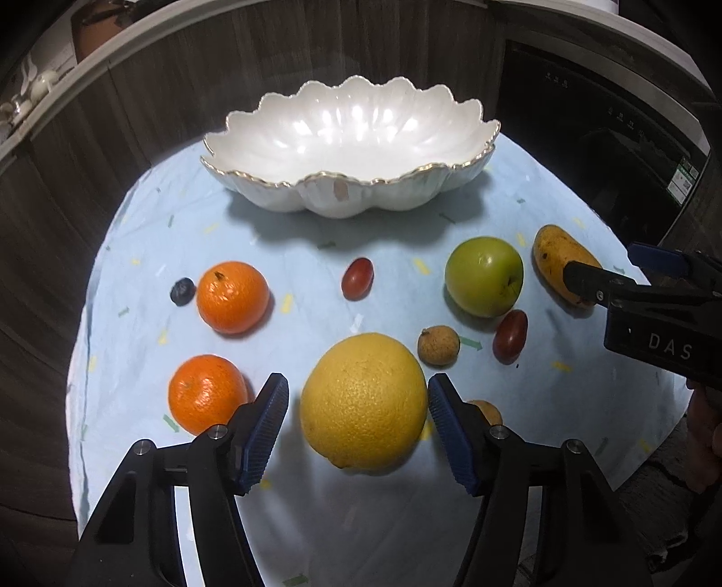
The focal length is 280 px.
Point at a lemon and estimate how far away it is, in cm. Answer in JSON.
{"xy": [364, 394], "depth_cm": 9.3}
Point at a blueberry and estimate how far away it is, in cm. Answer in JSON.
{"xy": [184, 288], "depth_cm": 17.6}
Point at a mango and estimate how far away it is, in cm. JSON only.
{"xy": [555, 247], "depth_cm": 15.5}
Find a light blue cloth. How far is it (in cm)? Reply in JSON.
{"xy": [319, 522], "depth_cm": 10.4}
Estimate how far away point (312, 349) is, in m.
0.156
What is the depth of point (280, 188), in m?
0.158
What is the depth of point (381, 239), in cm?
20.1
